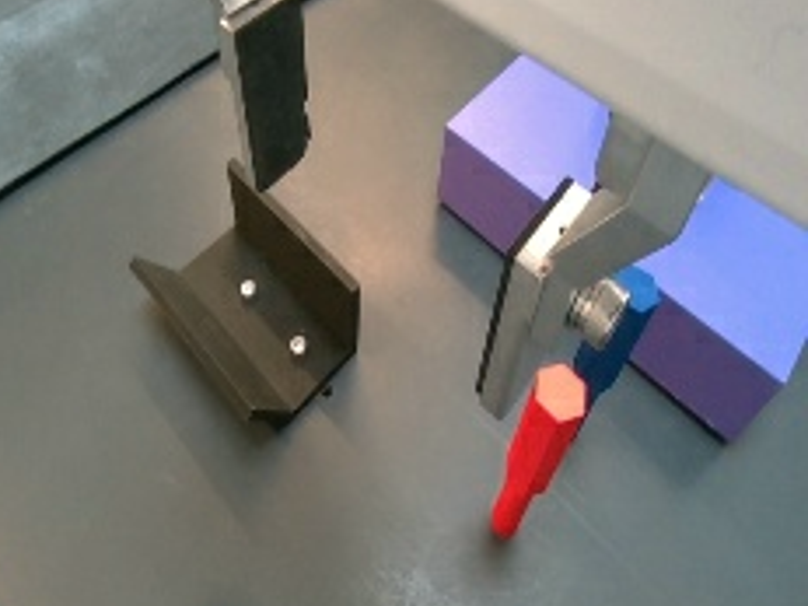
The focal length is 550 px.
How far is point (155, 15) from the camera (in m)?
0.47
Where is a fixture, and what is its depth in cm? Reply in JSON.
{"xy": [257, 306], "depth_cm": 36.8}
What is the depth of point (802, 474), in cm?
32.4
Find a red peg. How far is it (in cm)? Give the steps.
Location: (536, 453)
Edge pixels: (513, 444), (558, 461)
Apparent size = sqrt((558 - 513)^2 + (461 - 444)^2) = 48 px
Physical size: about 2.0 cm
Depth = focal length * physical size / apparent size = 550 * 2.0 / 48 = 22.9 cm
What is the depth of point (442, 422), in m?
0.34
